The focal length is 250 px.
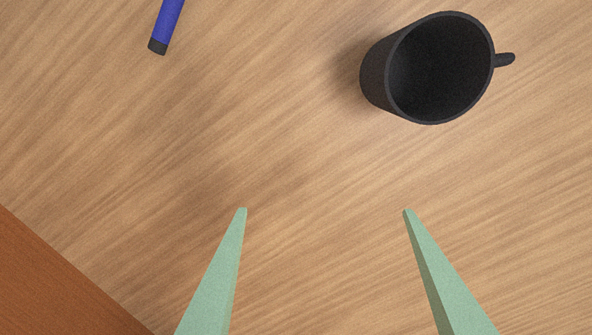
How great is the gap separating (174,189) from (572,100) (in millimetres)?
488

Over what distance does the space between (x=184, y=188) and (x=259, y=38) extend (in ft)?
0.69

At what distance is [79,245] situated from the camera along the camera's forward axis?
0.38 metres

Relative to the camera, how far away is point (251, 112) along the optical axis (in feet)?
0.99

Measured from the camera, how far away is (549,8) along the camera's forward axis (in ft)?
0.84

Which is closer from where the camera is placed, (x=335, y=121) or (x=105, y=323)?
(x=335, y=121)

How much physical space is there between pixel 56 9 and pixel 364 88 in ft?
1.13

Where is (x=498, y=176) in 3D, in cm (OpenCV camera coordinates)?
(25.4, 1.2, 31.6)

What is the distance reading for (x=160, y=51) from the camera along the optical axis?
10.64 inches

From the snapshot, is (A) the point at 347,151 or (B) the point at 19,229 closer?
(A) the point at 347,151

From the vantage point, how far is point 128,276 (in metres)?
0.40

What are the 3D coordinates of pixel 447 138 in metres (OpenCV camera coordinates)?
(0.182, -0.035, 0.303)

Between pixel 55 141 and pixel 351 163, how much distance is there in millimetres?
380

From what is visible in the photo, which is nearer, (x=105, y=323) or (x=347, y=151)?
(x=347, y=151)

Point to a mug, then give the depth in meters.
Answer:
(431, 68), 0.273 meters

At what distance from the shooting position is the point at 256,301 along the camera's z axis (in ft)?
1.32

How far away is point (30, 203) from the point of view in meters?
0.36

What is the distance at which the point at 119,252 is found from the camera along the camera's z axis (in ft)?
1.25
